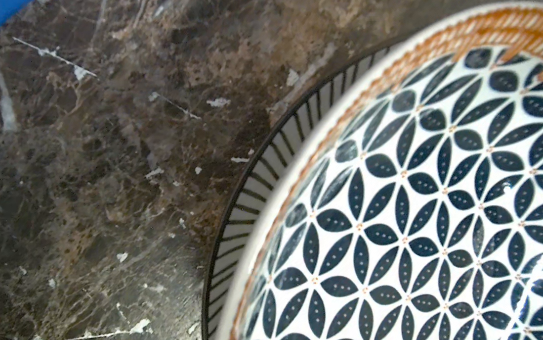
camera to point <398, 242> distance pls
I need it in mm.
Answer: By my estimate, point <398, 242> is 148 millimeters from the camera.
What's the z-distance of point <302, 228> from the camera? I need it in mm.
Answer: From the lens, point <302, 228> is about 120 millimeters away.
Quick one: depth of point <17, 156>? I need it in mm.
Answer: From where the picture was taken, point <17, 156> is about 128 millimeters away.
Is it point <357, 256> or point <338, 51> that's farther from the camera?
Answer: Depth comparison of point <357, 256> and point <338, 51>: the farther is point <338, 51>.
